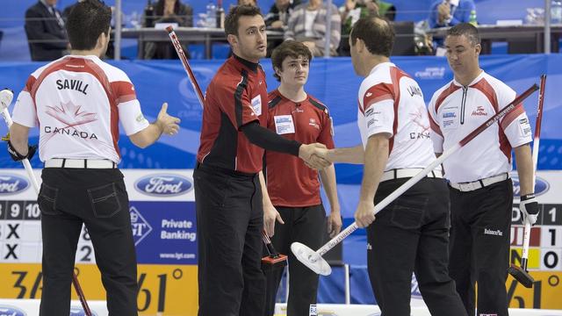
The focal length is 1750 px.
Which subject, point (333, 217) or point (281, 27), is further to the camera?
point (281, 27)

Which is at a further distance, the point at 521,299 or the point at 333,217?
the point at 521,299

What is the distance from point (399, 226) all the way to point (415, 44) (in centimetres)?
1001

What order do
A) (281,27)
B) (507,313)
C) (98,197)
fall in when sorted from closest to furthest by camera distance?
(98,197), (507,313), (281,27)

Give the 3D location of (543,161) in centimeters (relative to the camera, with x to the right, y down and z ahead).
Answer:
(254, 3, 1692)

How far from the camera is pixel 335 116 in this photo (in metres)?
17.7

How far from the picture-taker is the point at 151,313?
46.6ft

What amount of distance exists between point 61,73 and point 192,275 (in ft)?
18.5

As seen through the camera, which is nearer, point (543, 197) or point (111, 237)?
point (111, 237)

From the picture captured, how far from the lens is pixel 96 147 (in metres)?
8.91

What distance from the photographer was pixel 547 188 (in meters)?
14.4

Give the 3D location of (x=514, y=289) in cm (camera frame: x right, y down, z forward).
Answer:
(190, 107, 1427)

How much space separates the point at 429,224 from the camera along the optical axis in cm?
929

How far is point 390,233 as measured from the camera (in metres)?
9.12

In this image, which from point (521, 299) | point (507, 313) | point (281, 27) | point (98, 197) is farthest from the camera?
point (281, 27)

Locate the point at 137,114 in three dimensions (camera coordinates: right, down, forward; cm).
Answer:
(-74, -22, 905)

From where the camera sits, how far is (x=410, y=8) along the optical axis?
2198 cm

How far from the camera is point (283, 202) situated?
1166 cm

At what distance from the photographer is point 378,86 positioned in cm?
895

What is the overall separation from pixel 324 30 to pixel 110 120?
1086cm

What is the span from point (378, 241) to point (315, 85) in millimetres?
8831

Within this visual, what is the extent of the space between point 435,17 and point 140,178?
21.0 ft

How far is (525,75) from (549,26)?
103 centimetres
